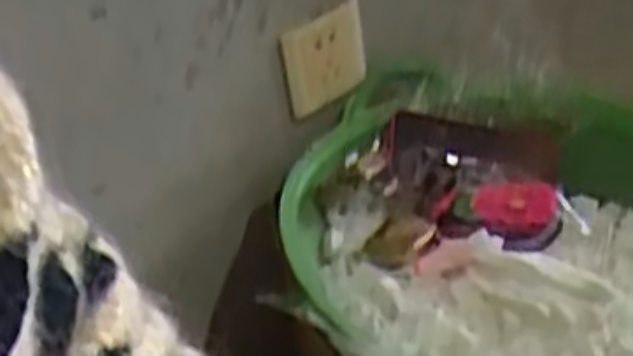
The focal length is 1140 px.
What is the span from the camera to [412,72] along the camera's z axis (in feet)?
3.472

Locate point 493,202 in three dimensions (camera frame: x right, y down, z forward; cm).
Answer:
(15.0, 2.1, 96.3)

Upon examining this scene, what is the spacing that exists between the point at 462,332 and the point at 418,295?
0.066m

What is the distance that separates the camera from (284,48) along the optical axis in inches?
39.19

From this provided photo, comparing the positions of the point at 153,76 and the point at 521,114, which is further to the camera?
the point at 521,114

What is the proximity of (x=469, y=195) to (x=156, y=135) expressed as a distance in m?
0.273

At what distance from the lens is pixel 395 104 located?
108.4 cm

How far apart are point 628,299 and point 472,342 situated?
0.524 feet

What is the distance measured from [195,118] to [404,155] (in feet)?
0.667

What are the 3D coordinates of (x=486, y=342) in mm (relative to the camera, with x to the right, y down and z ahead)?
(132, 128, 876)

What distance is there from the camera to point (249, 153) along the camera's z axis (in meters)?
0.971

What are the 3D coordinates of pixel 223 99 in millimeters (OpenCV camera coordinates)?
(-77, -65, 944)

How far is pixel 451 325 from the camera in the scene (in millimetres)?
873

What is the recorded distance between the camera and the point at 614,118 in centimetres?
103.6

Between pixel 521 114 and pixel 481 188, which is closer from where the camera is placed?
pixel 481 188

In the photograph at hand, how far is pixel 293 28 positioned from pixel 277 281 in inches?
8.66

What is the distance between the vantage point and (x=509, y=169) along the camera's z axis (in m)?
1.027

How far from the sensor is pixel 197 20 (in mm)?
905

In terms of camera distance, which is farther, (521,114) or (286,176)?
(521,114)

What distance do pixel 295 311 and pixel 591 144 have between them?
0.363 m

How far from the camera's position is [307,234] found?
97.7 centimetres
